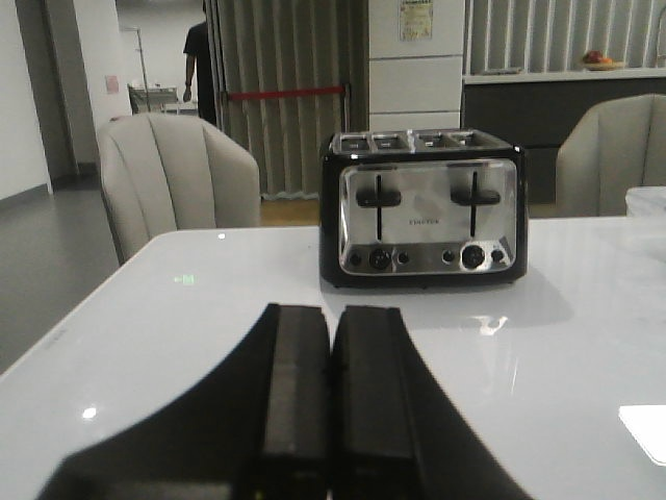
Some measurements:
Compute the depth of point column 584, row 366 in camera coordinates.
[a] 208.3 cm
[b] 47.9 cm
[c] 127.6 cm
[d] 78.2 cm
b
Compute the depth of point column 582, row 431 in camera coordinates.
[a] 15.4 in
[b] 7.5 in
a
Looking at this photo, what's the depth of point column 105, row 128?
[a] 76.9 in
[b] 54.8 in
b
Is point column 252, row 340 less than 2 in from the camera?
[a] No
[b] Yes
a
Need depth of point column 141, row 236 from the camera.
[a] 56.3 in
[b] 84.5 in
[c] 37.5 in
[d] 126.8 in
a
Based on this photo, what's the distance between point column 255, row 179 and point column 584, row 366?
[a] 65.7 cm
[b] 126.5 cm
b
